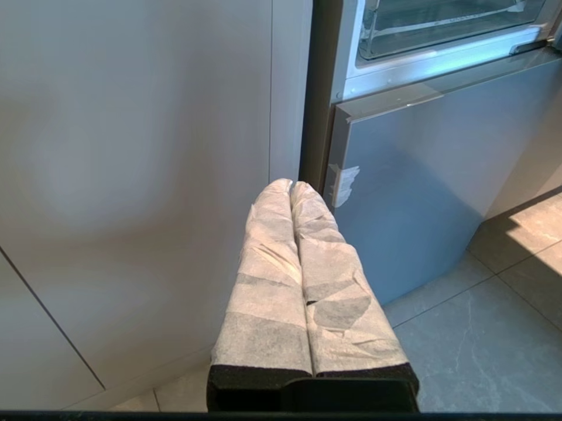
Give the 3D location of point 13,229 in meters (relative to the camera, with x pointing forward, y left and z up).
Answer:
(0.537, 0.394, -0.028)

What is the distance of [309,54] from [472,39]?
35.8 centimetres

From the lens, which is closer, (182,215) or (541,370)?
(182,215)

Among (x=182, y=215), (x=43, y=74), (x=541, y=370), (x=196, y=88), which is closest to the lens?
(x=43, y=74)

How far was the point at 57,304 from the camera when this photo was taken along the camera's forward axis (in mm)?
677

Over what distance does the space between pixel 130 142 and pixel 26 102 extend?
5.51 inches

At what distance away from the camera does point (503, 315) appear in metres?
1.33

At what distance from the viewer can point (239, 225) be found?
0.79m

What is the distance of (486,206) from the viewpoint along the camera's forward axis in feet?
3.85

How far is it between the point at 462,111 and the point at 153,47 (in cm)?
59.5

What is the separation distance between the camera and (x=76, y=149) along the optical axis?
1.673 ft

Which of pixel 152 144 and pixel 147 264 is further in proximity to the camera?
pixel 147 264

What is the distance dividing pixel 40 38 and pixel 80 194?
225 millimetres

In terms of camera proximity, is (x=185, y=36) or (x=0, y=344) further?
(x=0, y=344)

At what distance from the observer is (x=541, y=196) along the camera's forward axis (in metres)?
1.77

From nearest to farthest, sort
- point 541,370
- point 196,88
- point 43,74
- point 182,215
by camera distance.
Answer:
point 43,74 → point 196,88 → point 182,215 → point 541,370

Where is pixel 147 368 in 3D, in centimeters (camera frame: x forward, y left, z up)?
(98.8, 35.7, -41.8)

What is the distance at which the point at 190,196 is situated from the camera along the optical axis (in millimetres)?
674

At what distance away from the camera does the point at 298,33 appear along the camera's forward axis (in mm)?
576

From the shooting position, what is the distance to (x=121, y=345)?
0.86m

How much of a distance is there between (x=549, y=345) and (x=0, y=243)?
150.2 cm

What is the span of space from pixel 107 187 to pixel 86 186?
2.9cm

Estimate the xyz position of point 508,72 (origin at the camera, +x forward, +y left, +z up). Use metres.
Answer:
(0.790, -0.444, 0.272)
